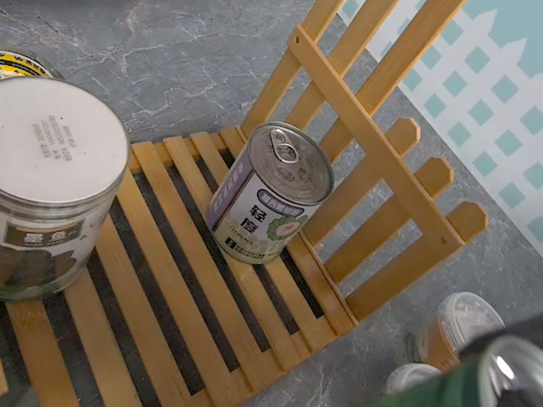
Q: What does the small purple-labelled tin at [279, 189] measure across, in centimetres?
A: Approximately 6.8 centimetres.
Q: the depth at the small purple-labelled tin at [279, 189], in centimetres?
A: Approximately 34.0 centimetres.
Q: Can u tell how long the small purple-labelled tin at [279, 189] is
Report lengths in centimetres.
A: Approximately 11.0 centimetres.
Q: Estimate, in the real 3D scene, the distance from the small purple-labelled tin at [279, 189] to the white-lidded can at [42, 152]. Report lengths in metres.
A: Approximately 0.161 metres.
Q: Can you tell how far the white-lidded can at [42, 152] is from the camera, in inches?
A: Approximately 9.5 inches.
